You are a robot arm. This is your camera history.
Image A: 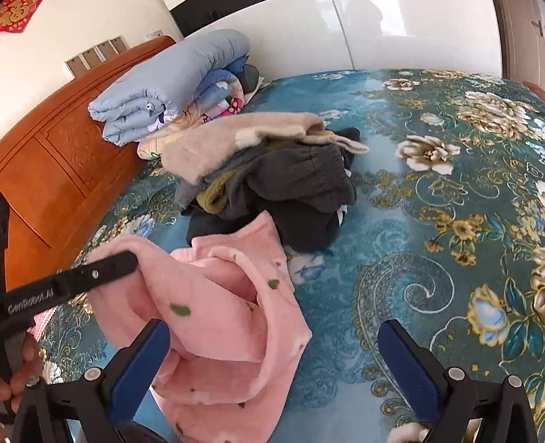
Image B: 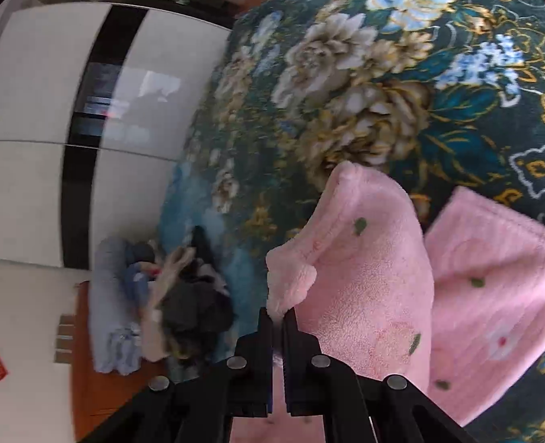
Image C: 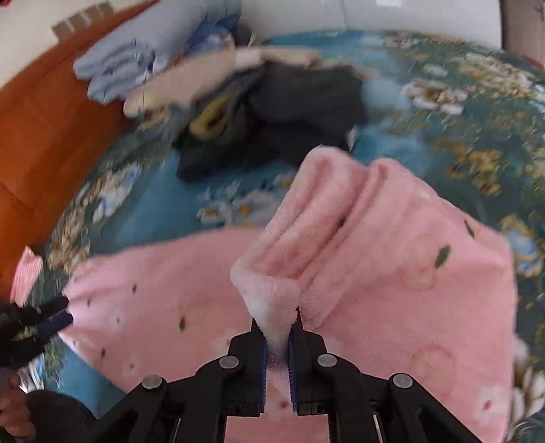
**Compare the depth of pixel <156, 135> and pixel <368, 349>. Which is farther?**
pixel <156, 135>

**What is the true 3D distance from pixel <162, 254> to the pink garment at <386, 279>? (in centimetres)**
27.5 cm

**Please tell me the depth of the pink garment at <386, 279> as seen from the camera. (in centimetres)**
13.2 cm

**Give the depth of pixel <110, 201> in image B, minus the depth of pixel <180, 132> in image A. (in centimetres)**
65.0 cm

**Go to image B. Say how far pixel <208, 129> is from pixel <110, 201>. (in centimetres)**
114.8 cm

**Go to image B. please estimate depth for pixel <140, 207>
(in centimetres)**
167.2 cm

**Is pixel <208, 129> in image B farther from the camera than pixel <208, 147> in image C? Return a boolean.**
true

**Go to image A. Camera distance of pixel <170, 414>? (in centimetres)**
23.6 cm

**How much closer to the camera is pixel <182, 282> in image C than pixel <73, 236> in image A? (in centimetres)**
48.5 cm

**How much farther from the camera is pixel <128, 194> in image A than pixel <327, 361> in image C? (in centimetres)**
84.2 cm

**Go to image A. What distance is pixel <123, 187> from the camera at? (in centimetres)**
98.1 cm

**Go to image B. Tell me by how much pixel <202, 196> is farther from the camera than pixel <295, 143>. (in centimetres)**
34.8 cm

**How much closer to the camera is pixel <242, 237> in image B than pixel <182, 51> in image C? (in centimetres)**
17.6 cm

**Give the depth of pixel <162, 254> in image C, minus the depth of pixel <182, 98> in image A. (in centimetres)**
-43.0 cm

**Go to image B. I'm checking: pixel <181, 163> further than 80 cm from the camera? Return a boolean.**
true

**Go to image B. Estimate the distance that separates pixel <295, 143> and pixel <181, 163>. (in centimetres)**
89.8 cm

